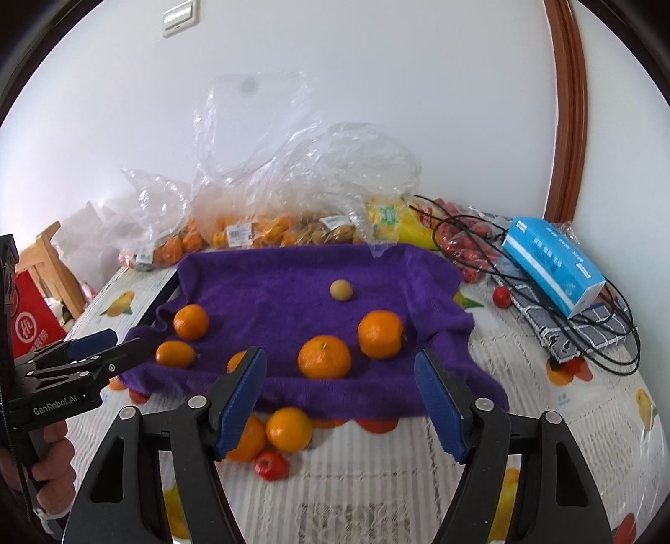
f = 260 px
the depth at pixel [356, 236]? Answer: 37.4 centimetres
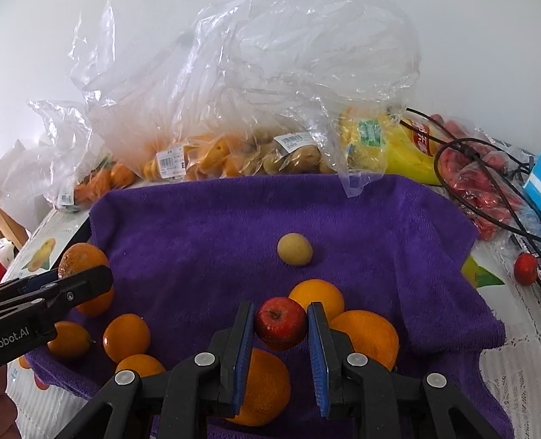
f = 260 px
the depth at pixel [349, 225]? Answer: 21.2 centimetres
